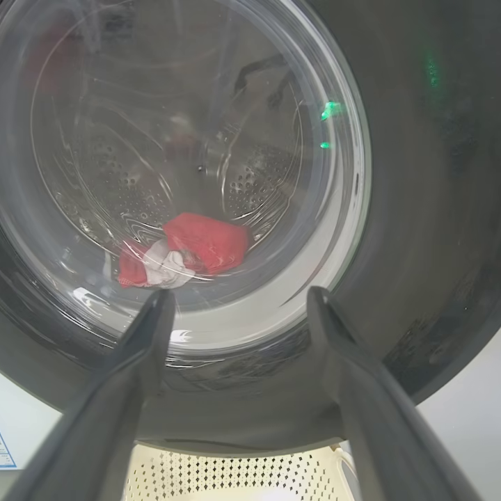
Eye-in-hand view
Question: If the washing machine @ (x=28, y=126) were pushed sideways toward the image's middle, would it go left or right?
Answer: right

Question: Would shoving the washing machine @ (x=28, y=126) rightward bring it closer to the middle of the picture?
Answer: yes

